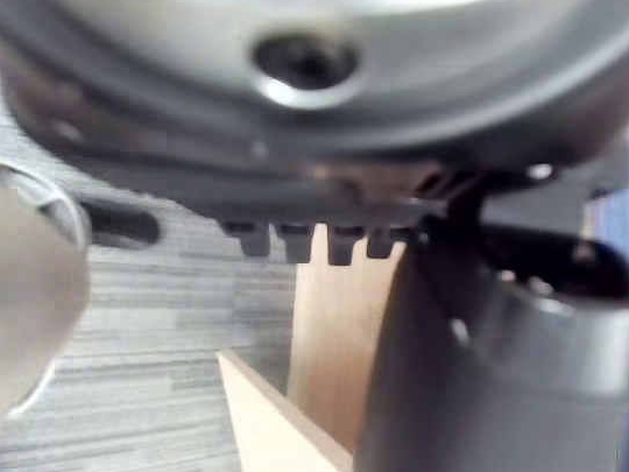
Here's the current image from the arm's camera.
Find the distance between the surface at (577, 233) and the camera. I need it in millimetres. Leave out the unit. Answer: 50
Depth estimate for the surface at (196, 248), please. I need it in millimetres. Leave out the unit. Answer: 611
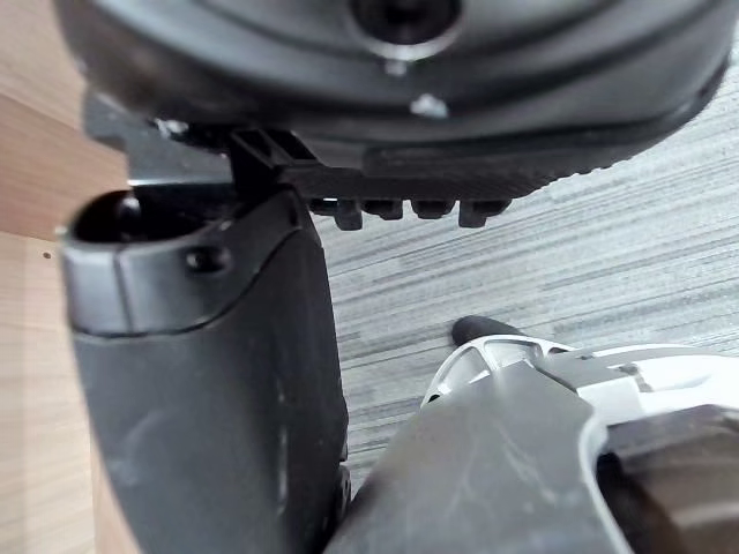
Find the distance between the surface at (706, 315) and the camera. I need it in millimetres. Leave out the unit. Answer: 490
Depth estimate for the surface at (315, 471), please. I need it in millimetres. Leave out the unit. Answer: 65
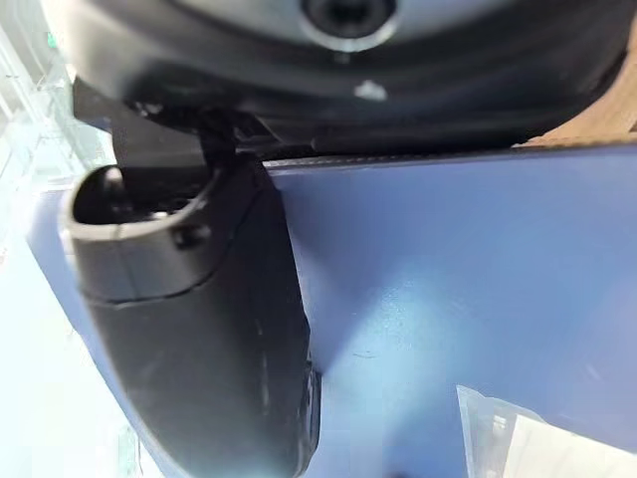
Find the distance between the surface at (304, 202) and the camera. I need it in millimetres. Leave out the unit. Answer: 75
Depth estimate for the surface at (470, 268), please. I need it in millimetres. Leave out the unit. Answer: 77
